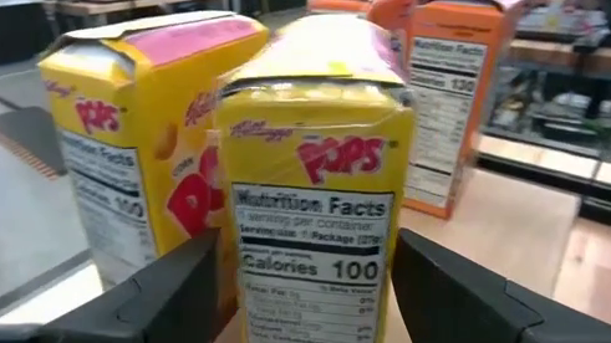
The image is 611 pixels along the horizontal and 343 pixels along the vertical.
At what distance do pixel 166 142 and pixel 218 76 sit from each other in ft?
0.100

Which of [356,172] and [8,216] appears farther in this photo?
[8,216]

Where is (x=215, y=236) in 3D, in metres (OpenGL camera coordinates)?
(-0.022, -0.016, -0.098)

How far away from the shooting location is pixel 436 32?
209 mm

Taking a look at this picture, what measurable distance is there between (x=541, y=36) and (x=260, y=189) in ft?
5.579

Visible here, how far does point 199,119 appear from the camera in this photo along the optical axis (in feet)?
0.422

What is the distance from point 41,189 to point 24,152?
62.2 centimetres

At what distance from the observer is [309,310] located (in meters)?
0.102

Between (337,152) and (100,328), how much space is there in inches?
2.05

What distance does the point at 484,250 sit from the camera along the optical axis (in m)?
0.228

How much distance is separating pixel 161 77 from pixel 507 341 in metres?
0.098

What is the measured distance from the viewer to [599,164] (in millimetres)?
631

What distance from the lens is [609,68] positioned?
1297mm

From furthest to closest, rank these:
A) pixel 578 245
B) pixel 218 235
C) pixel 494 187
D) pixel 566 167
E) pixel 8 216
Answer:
pixel 8 216
pixel 566 167
pixel 578 245
pixel 494 187
pixel 218 235

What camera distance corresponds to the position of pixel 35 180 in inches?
88.65

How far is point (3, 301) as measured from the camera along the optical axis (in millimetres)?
1444

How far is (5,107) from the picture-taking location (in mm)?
3289

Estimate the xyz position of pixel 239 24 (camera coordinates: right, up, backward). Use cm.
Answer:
(-2.4, 5.3, -14.5)

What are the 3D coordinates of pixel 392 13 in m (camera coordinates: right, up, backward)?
(0.050, 0.093, -0.242)

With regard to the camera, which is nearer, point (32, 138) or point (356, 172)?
point (356, 172)

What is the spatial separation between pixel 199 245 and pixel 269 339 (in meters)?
0.037

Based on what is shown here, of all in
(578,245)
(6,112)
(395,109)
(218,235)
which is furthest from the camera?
(6,112)

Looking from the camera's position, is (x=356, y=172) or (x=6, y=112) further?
(x=6, y=112)
